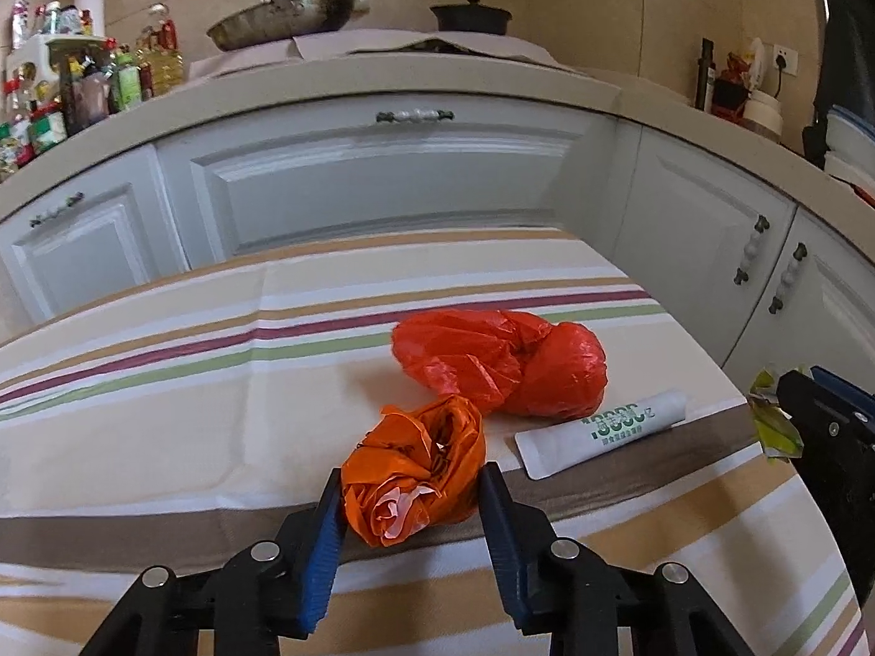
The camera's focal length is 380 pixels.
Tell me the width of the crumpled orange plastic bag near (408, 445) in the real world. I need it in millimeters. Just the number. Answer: 42
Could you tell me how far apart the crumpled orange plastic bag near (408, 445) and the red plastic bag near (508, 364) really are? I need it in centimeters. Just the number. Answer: 7.2
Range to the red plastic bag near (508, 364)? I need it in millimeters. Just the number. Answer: 160
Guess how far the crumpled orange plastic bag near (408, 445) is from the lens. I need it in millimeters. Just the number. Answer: 108
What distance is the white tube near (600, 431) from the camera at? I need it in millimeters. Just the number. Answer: 158
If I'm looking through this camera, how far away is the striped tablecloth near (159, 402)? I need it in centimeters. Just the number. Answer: 18.1
